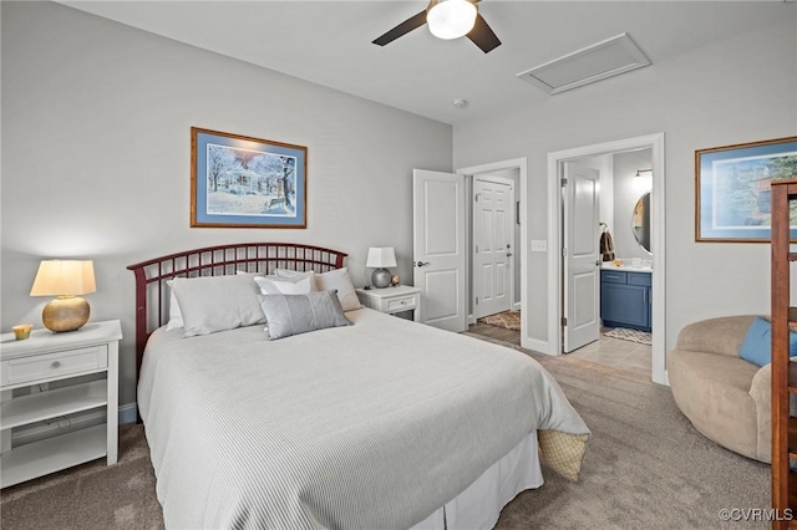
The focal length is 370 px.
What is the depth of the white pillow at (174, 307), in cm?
253.5
